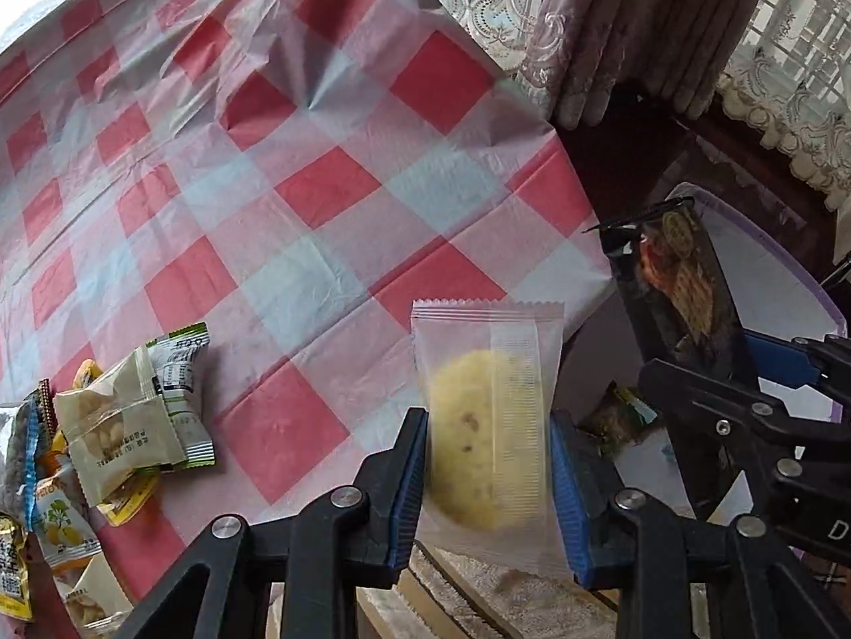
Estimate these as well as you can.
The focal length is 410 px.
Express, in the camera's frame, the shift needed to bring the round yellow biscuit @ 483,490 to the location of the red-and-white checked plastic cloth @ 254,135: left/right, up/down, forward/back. Left by 180 mm / up by 188 mm / forward by 153 mm.
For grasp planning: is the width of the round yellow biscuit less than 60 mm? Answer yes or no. Yes.
